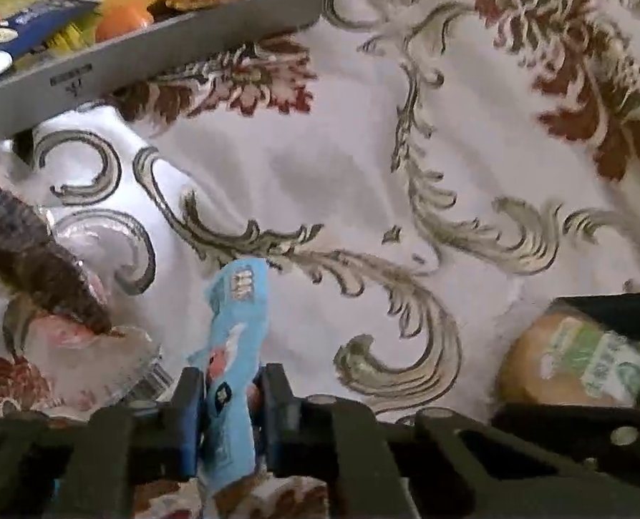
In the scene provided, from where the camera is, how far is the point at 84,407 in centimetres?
18.0

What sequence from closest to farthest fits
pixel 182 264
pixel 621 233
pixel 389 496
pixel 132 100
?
pixel 389 496
pixel 182 264
pixel 621 233
pixel 132 100

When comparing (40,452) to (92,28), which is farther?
(92,28)

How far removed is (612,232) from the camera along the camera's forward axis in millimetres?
239

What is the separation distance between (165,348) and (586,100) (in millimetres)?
270

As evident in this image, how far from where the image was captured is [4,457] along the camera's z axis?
72mm

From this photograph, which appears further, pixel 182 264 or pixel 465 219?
pixel 465 219

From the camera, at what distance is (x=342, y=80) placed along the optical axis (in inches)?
10.84

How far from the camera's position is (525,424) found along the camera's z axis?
15.6 centimetres

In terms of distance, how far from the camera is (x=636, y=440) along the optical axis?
0.124 m

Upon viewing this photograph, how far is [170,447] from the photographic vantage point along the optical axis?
0.291 feet

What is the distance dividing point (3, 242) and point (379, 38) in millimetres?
250

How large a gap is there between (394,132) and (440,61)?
0.282ft

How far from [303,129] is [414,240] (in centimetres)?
7.6

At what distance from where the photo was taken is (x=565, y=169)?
0.266 m

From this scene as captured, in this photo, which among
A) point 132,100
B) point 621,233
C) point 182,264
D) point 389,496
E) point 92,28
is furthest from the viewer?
point 92,28

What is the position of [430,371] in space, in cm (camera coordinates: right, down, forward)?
(4.4, 4.3, 20.2)

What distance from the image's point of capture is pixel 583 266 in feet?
0.765

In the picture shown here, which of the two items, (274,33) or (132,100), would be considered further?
(274,33)

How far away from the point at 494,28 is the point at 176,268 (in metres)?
0.247

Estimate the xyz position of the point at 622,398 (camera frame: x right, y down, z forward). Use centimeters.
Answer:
(10.5, 4.7, 15.6)

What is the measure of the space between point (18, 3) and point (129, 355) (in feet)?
1.017

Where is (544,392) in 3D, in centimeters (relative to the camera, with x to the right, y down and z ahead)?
(7.4, 4.3, 15.8)
